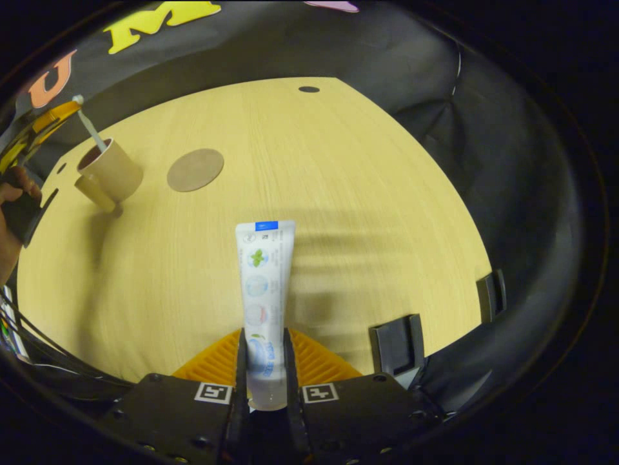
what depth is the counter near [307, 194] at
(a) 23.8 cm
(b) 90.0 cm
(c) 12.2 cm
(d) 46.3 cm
(a)
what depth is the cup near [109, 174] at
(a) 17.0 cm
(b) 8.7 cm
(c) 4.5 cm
(a)
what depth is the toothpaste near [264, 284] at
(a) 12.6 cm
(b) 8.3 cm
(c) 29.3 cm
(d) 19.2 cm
(a)
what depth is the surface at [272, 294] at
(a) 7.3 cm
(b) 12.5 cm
(b)
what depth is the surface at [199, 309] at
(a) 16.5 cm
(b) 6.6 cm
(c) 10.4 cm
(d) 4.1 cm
(a)
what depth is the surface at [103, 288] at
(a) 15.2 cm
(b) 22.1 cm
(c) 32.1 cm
(a)
